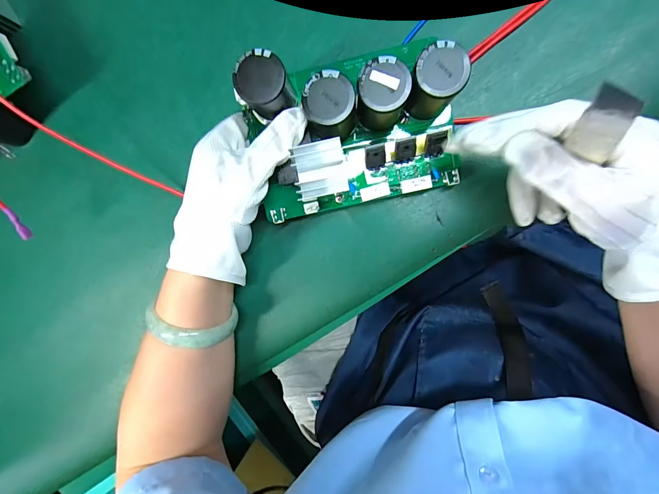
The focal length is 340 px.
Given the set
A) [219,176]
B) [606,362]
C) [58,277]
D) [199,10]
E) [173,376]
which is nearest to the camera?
[219,176]

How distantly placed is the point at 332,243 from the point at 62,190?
259 millimetres

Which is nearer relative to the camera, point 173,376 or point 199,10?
point 173,376

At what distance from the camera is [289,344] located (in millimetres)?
314

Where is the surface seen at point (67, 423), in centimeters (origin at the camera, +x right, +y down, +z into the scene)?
(-27.2, 18.3, 35.4)

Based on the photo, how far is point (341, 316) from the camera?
0.305 meters

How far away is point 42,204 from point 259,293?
22.5 cm

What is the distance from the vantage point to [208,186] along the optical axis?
0.772ft

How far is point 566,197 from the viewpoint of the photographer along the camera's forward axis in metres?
0.192

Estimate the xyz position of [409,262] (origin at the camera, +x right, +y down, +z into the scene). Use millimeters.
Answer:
(69, 13, 293)

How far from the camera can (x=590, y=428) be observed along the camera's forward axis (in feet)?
0.839

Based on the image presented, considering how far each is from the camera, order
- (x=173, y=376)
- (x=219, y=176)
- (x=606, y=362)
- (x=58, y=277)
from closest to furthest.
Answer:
(x=219, y=176)
(x=173, y=376)
(x=58, y=277)
(x=606, y=362)

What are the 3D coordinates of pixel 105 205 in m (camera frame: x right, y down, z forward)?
(-0.213, -0.039, 0.325)

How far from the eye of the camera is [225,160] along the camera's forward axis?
23.5 cm

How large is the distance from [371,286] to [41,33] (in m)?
0.385

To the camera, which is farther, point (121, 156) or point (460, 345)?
point (460, 345)

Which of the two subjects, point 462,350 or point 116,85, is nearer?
point 116,85

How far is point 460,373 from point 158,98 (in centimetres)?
40.0

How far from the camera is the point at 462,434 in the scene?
0.256 m

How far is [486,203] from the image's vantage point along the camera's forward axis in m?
0.281

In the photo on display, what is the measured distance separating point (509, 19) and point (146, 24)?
12.14 inches

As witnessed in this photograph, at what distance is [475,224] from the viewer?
0.284 m

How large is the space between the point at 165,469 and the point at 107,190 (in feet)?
0.812
